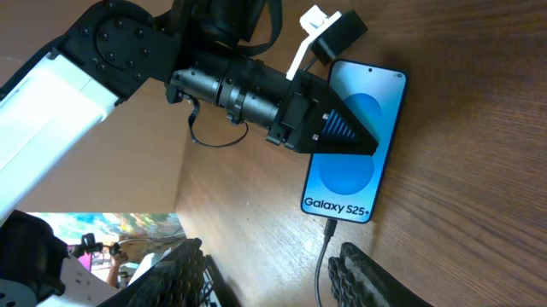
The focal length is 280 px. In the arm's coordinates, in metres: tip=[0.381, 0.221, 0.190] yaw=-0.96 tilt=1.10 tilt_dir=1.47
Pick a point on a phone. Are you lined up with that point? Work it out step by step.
Phone: pixel (344, 175)
Where the gripper would land if lowered vertically: (495, 230)
Error right in the image ≈ -0.110 m
Error up in the image ≈ 0.048 m
Image right, in the arm's axes = (cos(yaw), sin(yaw)) = (cos(-0.96), sin(-0.96)) = (0.574, -0.819)
Image up, in the arm's axes = (-sin(yaw), cos(yaw)) = (0.819, 0.574)
Move = error right × image right + error up × image up = -0.110 × (0.574, -0.819) + 0.048 × (0.819, 0.574) = (-0.024, 0.118) m
New position = tip + move = (0.381, 0.221) + (-0.024, 0.118) = (0.357, 0.339) m
Length of the move = √((-0.024)² + 0.118²) = 0.120 m
Lined up (within 0.02 m)? 0.120 ≥ 0.02, so no
